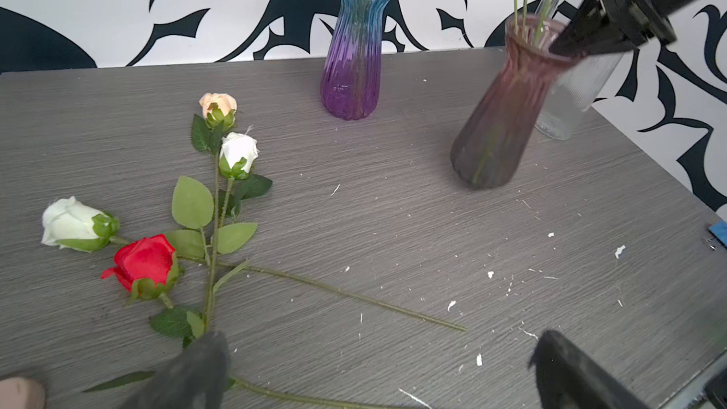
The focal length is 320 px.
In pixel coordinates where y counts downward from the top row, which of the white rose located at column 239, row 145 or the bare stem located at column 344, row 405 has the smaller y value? the white rose
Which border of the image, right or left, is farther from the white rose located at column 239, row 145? right
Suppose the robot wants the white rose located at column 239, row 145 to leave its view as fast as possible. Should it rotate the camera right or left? right
